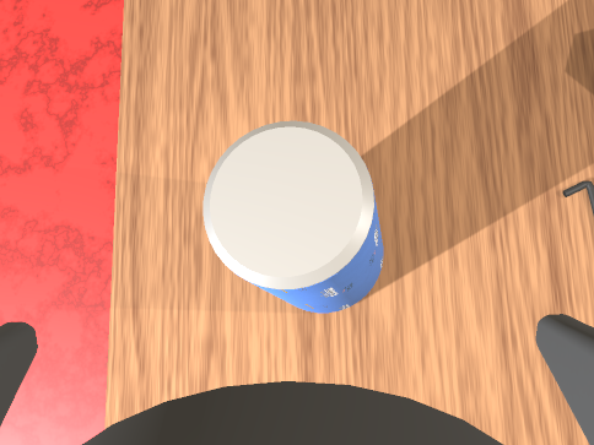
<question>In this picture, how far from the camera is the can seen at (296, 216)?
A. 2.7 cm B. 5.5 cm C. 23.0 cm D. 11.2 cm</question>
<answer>C.</answer>
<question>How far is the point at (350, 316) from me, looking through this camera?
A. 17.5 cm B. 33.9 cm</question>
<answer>B.</answer>
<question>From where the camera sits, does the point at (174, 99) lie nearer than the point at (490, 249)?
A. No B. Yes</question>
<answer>A.</answer>
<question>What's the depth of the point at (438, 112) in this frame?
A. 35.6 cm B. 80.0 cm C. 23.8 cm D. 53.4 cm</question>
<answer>A.</answer>
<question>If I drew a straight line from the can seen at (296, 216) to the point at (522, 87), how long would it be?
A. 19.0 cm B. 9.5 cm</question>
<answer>A.</answer>
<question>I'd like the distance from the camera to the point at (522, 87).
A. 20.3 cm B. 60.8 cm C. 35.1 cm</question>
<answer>C.</answer>
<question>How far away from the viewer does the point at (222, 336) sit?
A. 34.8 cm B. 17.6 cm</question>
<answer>A.</answer>
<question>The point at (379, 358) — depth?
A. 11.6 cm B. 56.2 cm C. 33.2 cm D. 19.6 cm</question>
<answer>C.</answer>
